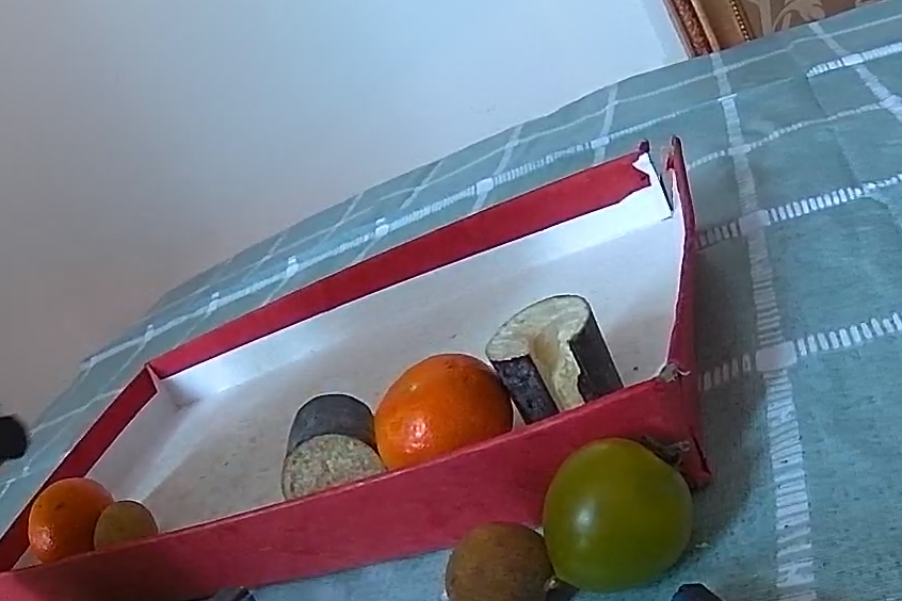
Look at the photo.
(1) To centre the red box at pixel column 191, row 442 in the shot, which way should the camera pan, left or right?
a: left
b: right
Solution: a
(2) Would nudging the camera rightward bring the red box at pixel column 191, row 442 closer to the middle of the view?
a: no
b: yes
Solution: a
